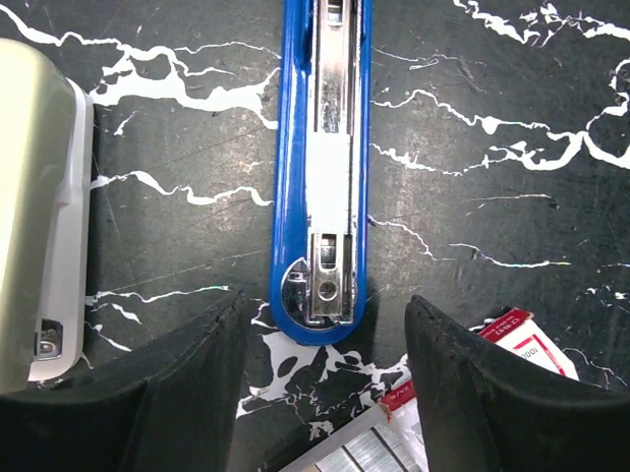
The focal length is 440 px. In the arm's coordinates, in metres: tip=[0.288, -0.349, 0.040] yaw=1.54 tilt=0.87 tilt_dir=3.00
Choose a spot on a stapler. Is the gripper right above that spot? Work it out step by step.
Stapler: at (0, 188)
Going straight down, the gripper lands at: (325, 300)
Offset right in the picture ≈ -0.091 m
Offset up in the picture ≈ 0.033 m
Picture right, in the arm's axes = (cos(yaw), sin(yaw)) = (cos(1.54), sin(1.54)) = (0.031, 1.000)
Picture up, in the arm's axes = (-sin(yaw), cos(yaw)) = (-1.000, 0.031)
Move = offset right × picture right + offset up × picture up = -0.091 × (0.031, 1.000) + 0.033 × (-1.000, 0.031) = (-0.036, -0.090) m
Target = tip + move = (0.288, -0.349) + (-0.036, -0.090) = (0.252, -0.439) m
Distance to move = √((-0.036)² + (-0.090)²) = 0.097 m
Lined up (within 0.02 m)? 0.097 ≥ 0.02, so no
